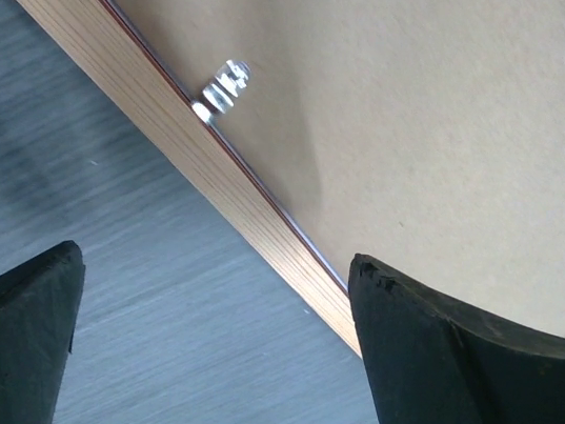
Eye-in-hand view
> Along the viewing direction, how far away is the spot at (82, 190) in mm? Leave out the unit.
145
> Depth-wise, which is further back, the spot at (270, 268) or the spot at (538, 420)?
spot at (270, 268)
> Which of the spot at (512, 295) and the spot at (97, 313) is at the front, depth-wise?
spot at (97, 313)
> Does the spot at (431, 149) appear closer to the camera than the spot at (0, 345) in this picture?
Nope
